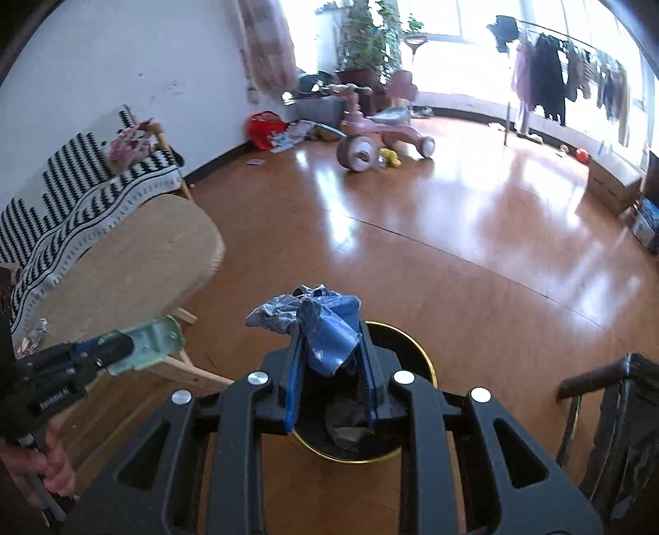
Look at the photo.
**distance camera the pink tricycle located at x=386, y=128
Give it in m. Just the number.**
1.280

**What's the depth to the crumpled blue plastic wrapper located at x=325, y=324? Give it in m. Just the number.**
0.103

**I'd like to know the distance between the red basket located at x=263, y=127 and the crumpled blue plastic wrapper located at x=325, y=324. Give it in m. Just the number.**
2.263

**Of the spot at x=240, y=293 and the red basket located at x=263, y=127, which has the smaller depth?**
spot at x=240, y=293

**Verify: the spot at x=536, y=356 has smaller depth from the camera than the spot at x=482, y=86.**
Yes

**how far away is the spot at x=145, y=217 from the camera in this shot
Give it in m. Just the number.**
0.492

